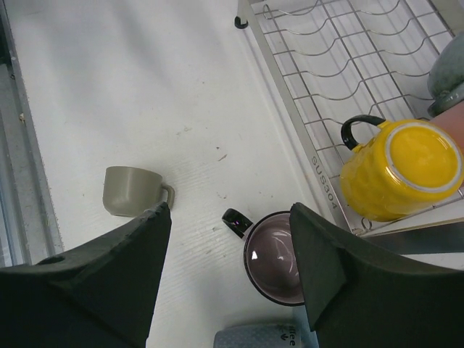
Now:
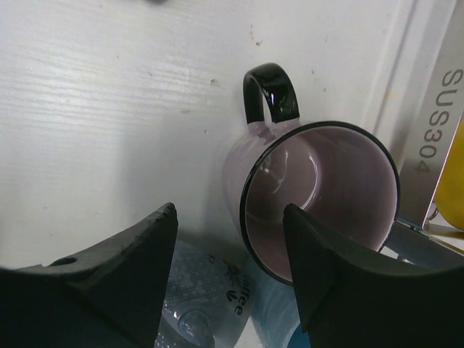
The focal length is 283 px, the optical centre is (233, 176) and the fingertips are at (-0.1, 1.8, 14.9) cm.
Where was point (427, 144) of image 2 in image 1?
[328, 193]
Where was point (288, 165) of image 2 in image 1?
[279, 246]
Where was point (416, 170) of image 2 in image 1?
[333, 207]
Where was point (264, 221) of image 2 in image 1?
[286, 287]
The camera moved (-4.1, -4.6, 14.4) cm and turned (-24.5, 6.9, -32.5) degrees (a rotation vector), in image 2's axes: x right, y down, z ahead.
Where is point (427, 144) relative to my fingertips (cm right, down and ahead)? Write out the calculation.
Same point in image 1: (328, 193)
Lens distortion: small
Without the rotation = (328, 193) rotated by (24.5, -6.9, 32.5) degrees = (305, 116)
Disparity in x = 305 - 427 = -122 px
Pixels from centre = 305 - 233 = 72 px
Depth = (focal length · move right - pixels from centre · move ahead) / disparity = (283 · (-4.1) - 72 · 14.4) / (-122) = (-1160.3 - 1036.8) / (-122) = -2197.1 / (-122) = 18.0 cm
Right of the camera ≈ 12.5 cm
Down from the camera ≈ -2.0 cm
Offset = (right, down, depth) - fingertips = (12.5, -2.0, 18.0) - (-0.1, 1.8, 14.9) = (12.6, -3.8, 3.1) cm
Between the fingers? no
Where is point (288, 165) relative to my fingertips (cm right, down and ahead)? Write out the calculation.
Same point in image 1: (279, 246)
Lens distortion: small
Without the rotation = (279, 246) rotated by (24.5, -6.9, 32.5) degrees = (235, 133)
Disparity in x = 235 - 288 = -53 px
Pixels from centre = 235 - 233 = 2 px
Depth = (focal length · move right - pixels from centre · move ahead) / disparity = (283 · (-4.1) - 2 · 14.4) / (-53) = (-1160.3 - 28.8) / (-53) = -1189.1 / (-53) = 22.4 cm
Right of the camera = (x - centre x) · depth / focal length = (288 - 233) · 22.4 / 283 = 4.4 cm
Down from the camera = (y - centre y) · depth / focal length = (165 - 176) · 22.4 / 283 = -0.9 cm
Offset = (right, down, depth) - fingertips = (4.4, -0.9, 22.4) - (-0.1, 1.8, 14.9) = (4.5, -2.7, 7.5) cm
Between the fingers? no
